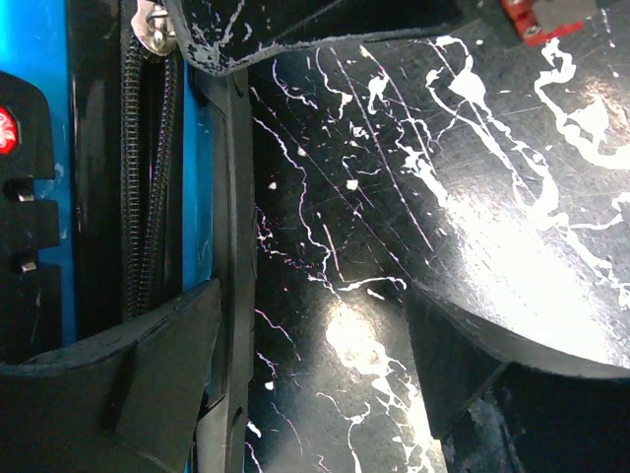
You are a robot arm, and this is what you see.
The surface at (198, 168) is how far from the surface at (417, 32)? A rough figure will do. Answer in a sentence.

distance from the surface at (417, 32) to the surface at (198, 168) is roughly 8 cm

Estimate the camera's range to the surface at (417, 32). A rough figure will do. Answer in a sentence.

The surface at (417, 32) appears at a camera distance of 8 cm.

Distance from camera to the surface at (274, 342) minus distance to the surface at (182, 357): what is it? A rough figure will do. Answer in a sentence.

From the viewpoint, the surface at (274, 342) is farther than the surface at (182, 357) by approximately 13 cm.

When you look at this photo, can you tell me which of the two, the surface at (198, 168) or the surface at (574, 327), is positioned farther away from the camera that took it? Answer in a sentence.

Comparing the surface at (574, 327) and the surface at (198, 168), the more distant object is the surface at (574, 327).

